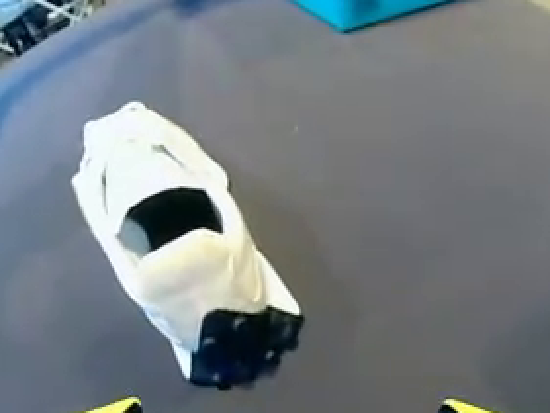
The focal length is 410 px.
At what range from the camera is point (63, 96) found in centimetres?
59.0

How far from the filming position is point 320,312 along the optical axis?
0.932ft

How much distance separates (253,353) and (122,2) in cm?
88.0

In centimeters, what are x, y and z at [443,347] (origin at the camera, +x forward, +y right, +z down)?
(24.7, 11.3, 9.2)

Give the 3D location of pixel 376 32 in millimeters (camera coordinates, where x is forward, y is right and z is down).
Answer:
(496, 130, -232)

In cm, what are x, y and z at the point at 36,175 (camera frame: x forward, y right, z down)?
(47.6, -31.3, -5.0)

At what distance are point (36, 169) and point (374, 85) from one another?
0.436 m

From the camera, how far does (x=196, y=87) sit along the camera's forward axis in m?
0.498

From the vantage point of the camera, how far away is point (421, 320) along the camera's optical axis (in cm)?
26.3

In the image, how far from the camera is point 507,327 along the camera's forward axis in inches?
9.59

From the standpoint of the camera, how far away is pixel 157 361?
11.27 inches

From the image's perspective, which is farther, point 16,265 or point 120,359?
point 16,265

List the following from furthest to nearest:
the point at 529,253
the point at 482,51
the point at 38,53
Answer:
the point at 38,53, the point at 482,51, the point at 529,253

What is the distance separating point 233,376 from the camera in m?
0.261

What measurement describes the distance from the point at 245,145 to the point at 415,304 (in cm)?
22.7

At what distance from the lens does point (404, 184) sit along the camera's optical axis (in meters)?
0.337

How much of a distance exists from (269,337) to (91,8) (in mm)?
2878

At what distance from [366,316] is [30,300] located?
12.57 inches

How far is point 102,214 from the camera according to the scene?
0.254m

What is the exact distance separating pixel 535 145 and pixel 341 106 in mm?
199

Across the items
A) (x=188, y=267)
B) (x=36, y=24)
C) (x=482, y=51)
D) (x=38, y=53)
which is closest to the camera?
(x=188, y=267)

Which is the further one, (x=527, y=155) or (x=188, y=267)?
(x=527, y=155)

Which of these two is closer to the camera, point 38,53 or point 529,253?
point 529,253
